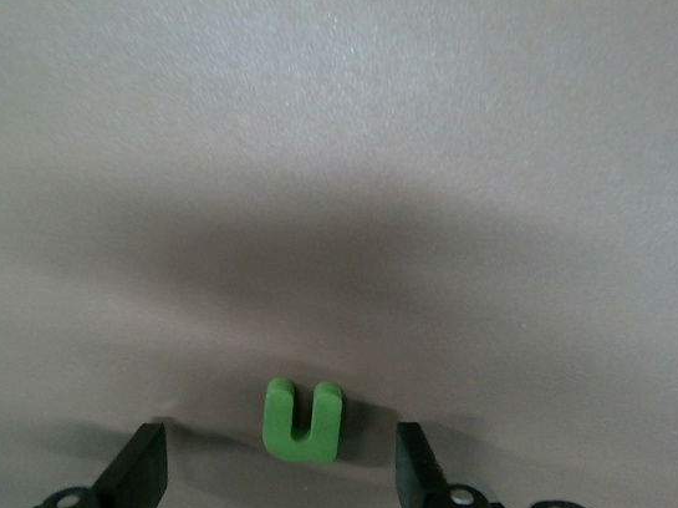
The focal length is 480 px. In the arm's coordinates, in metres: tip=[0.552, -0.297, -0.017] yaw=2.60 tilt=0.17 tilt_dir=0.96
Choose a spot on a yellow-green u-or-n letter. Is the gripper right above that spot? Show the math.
Yellow-green u-or-n letter: at (295, 445)
Where the gripper would land: (280, 440)
Gap right in the picture ≈ 0.006 m
Gap up in the picture ≈ 0.008 m
Picture right, in the arm's axes = (cos(yaw), sin(yaw)) = (cos(2.60), sin(2.60)) = (-0.857, 0.516)
Picture up, in the arm's axes = (-sin(yaw), cos(yaw)) = (-0.516, -0.857)
Move = gap right × picture right + gap up × picture up = 0.006 × (-0.857, 0.516) + 0.008 × (-0.516, -0.857) = (-0.009, -0.004) m
New position = tip + move = (0.552, -0.297) + (-0.009, -0.004) = (0.543, -0.301) m
Distance to move = √((-0.009)² + (-0.004)²) = 0.010 m
Lined up (within 0.02 m)? 0.010 < 0.02, so yes
